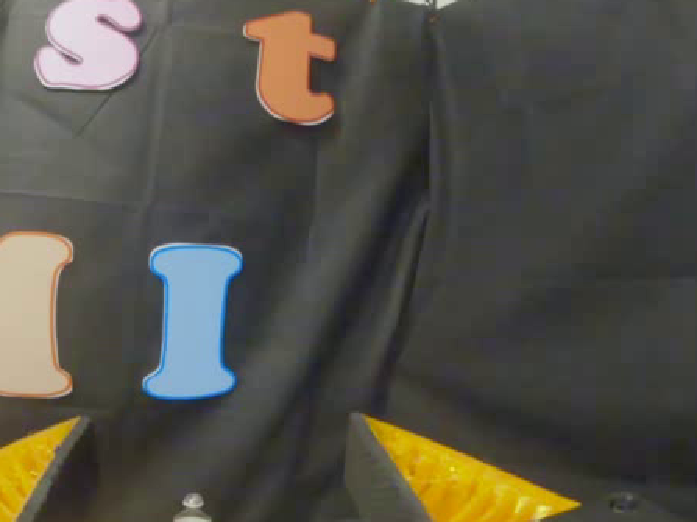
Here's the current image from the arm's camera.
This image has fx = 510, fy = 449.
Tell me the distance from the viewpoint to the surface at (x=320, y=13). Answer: It's about 97.5cm away.
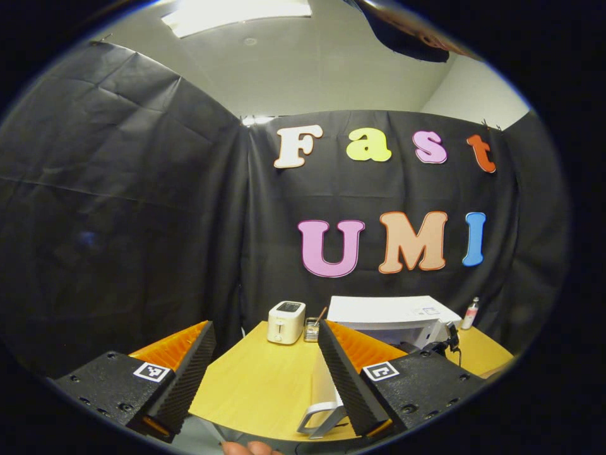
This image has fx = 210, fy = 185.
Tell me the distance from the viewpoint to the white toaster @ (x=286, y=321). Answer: It's about 65.6cm away.
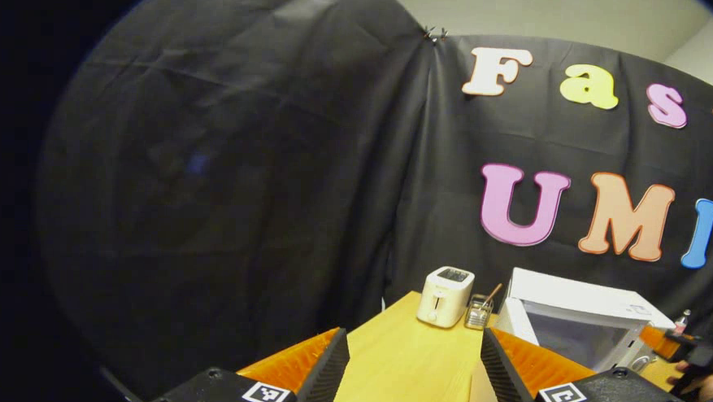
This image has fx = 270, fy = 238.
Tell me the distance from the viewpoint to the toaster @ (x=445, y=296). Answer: It's about 61.5cm away.
